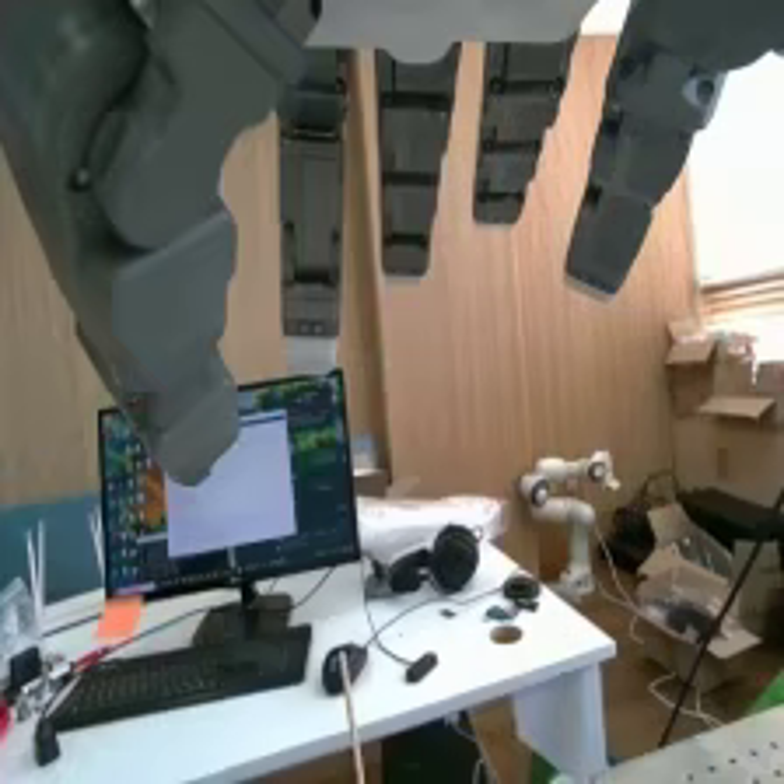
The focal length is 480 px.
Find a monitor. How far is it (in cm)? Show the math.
Location: (278, 502)
Endpoints: (102, 504), (352, 471)
Size in the image = sqrt((352 - 102)^2 + (504 - 471)^2) = 252 px
Actual size ≈ 54.4 cm
Distance = focal length * actual size / size in the image = 480 * 54.4 / 252 = 103.6 cm
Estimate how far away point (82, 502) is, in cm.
229.0
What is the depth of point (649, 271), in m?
3.116
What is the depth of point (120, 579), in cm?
101.8
